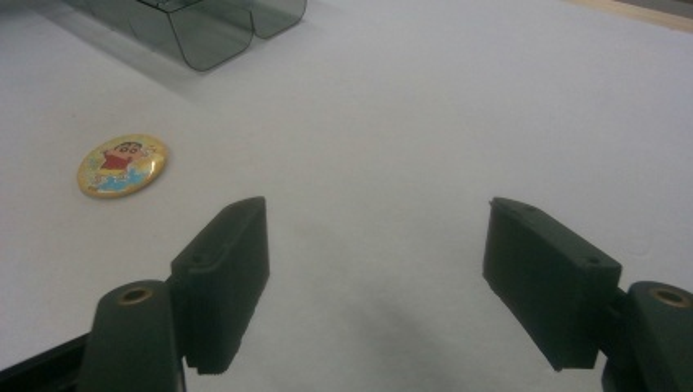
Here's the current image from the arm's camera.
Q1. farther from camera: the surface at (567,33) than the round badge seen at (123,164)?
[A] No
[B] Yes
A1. [B] Yes

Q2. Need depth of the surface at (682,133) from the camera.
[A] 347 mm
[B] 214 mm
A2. [B] 214 mm

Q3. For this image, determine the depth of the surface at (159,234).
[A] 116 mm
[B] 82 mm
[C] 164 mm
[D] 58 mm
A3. [C] 164 mm

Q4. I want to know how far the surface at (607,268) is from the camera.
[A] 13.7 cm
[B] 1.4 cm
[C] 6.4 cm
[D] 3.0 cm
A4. [C] 6.4 cm

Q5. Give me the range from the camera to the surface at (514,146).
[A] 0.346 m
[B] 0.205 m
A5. [B] 0.205 m

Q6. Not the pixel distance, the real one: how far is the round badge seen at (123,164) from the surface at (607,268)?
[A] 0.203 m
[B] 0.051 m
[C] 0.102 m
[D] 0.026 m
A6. [A] 0.203 m

